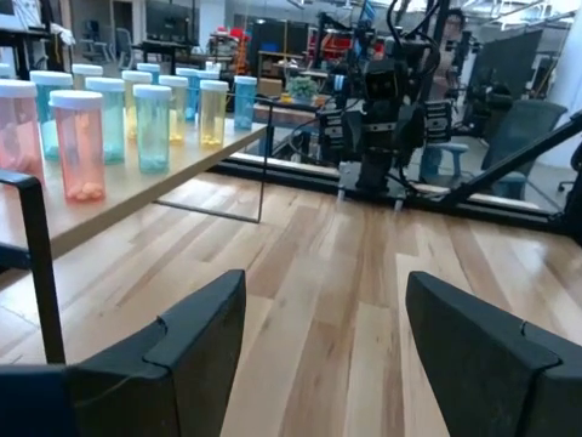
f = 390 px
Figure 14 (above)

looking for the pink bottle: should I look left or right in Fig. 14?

Left

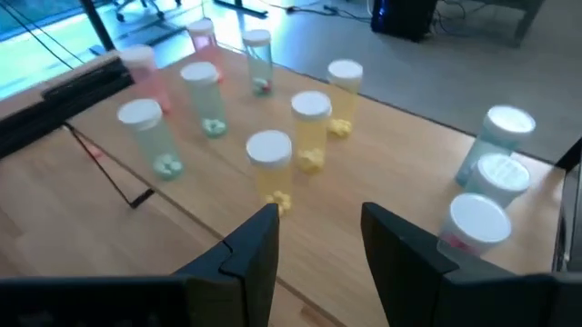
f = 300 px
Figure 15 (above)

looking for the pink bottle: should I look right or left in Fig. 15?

Left

